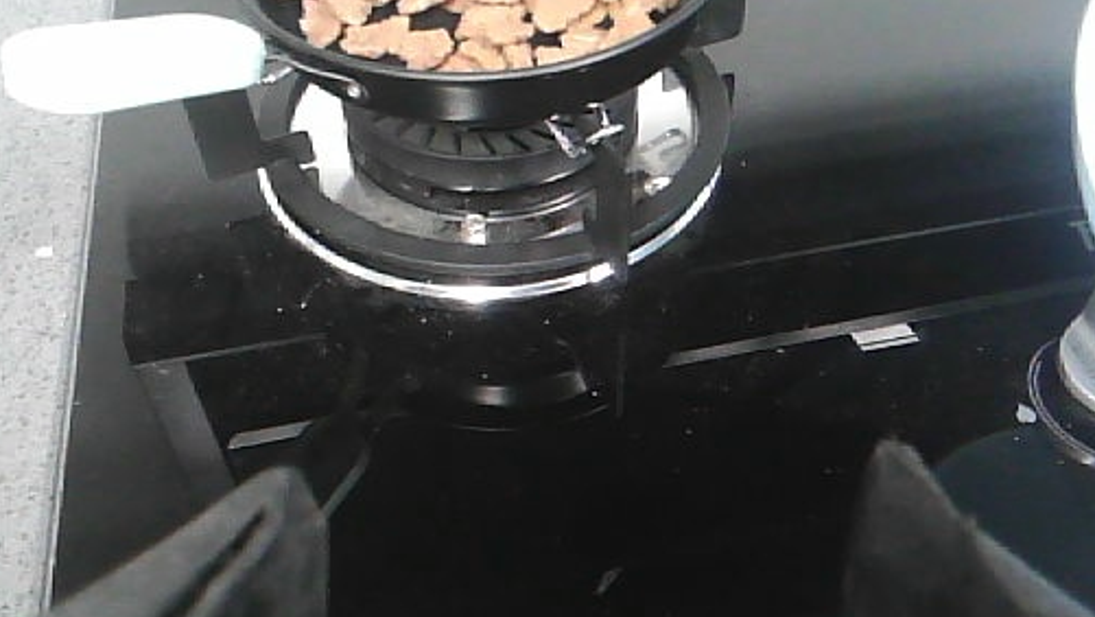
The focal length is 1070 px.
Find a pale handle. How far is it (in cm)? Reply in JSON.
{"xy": [92, 66], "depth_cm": 25.4}
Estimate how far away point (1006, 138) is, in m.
0.422
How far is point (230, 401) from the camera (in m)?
0.333
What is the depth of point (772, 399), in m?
0.336
